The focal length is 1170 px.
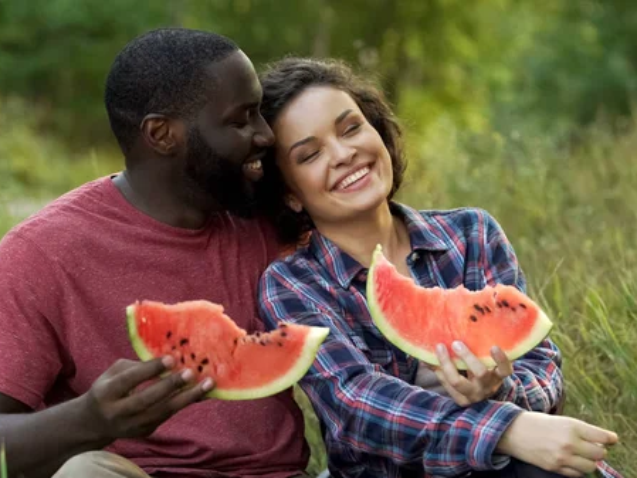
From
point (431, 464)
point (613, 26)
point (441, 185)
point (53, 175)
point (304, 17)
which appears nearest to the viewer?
point (431, 464)

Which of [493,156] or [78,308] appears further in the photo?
[493,156]

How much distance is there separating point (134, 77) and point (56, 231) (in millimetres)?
478

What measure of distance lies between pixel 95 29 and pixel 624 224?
53.9 ft

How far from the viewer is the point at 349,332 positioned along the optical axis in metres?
3.24

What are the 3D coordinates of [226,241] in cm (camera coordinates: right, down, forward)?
(-26, 1, 335)

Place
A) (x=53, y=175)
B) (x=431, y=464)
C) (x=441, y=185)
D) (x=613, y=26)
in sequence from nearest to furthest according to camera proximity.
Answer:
(x=431, y=464) < (x=441, y=185) < (x=613, y=26) < (x=53, y=175)

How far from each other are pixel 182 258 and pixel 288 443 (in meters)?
0.59

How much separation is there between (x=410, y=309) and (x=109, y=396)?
34.7 inches

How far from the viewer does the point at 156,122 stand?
10.4 ft

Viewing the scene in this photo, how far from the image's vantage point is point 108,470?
2738mm

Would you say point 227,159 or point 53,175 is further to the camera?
point 53,175

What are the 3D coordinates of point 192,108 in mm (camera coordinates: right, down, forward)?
(-337, -348, 3142)

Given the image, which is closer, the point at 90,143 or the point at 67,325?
the point at 67,325

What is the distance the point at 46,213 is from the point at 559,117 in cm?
868

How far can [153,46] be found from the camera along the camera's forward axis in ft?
10.6

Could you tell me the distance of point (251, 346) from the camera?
291 cm

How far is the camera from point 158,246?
10.4 feet

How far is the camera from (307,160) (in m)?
3.43

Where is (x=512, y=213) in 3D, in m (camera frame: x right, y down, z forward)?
(0.97, -0.13, 5.81)

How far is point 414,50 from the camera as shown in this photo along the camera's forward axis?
20776 millimetres

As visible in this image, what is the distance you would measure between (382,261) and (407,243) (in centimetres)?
51

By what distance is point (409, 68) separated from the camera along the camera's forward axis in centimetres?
2122
